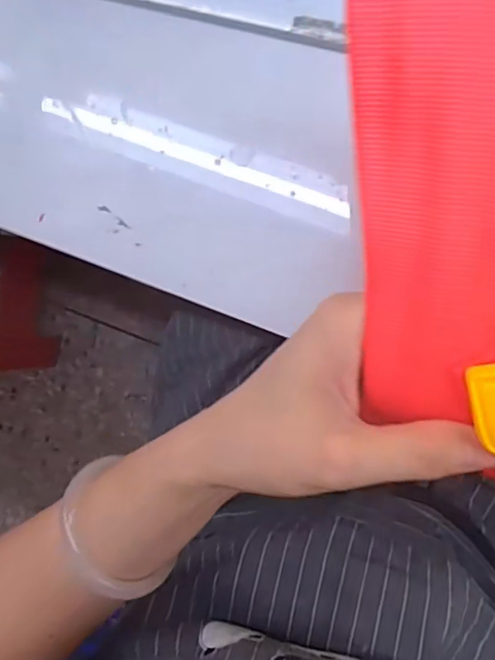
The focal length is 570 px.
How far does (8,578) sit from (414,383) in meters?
0.23

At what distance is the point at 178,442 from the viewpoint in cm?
24.6

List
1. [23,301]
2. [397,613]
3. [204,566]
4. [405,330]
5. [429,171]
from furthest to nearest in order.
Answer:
[23,301]
[204,566]
[397,613]
[405,330]
[429,171]

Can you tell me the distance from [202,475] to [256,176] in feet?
0.67

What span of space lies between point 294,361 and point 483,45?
12.0 cm

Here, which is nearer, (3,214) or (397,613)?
(397,613)

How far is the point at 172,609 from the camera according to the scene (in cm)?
36.6

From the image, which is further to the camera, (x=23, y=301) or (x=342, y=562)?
(x=23, y=301)

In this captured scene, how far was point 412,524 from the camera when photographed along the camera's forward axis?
0.40m

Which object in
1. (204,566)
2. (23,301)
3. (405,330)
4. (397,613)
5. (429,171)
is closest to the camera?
(429,171)

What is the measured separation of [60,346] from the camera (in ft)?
4.04

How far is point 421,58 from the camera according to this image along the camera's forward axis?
16.1 centimetres

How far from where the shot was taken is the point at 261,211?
360mm

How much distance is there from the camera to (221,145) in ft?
1.18

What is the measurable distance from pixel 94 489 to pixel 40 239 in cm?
18.7

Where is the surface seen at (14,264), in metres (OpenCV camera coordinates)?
(-0.434, -0.125, 1.060)

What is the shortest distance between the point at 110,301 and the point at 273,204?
2.969 feet

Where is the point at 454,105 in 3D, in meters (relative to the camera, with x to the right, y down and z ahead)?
(0.063, -0.068, 0.165)

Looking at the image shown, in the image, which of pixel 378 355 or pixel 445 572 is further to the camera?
pixel 445 572

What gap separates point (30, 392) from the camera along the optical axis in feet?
4.15

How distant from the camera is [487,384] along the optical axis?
18.0 cm

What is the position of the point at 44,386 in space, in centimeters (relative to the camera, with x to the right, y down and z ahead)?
(-44.4, 11.9, 126.3)

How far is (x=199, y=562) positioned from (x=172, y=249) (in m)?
0.21
